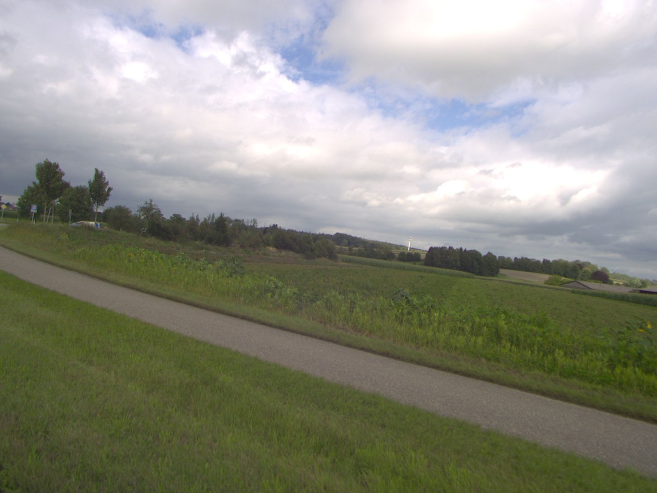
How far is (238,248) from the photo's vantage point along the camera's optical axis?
7664 centimetres

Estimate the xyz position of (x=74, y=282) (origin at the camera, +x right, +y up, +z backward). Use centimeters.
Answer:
(-723, -98, -1127)

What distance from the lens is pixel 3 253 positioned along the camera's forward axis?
16995 mm

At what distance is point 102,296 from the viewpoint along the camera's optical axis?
31.8ft

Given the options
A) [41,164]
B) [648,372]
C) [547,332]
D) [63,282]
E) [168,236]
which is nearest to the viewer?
[648,372]

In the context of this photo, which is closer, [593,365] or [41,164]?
[593,365]

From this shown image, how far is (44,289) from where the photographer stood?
884cm

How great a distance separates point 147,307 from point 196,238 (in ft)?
197

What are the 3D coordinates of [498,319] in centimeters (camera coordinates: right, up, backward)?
(403, -168, -972)

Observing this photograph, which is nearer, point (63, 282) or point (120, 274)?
point (63, 282)

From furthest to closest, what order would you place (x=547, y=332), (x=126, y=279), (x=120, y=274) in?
(x=120, y=274) > (x=126, y=279) > (x=547, y=332)

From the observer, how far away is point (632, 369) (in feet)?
23.2

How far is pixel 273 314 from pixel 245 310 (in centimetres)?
76

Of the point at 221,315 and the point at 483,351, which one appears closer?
the point at 483,351

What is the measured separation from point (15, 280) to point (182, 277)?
16.0ft

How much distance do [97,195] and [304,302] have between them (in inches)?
1850

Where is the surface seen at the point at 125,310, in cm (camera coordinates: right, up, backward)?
(-423, -129, -829)

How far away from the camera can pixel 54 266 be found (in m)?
15.4

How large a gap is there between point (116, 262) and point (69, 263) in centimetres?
175

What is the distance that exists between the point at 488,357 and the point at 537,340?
4.79ft

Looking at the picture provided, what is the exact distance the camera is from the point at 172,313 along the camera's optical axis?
8.69 metres

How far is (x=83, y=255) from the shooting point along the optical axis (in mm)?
17508

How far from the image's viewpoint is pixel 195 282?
13.4 metres
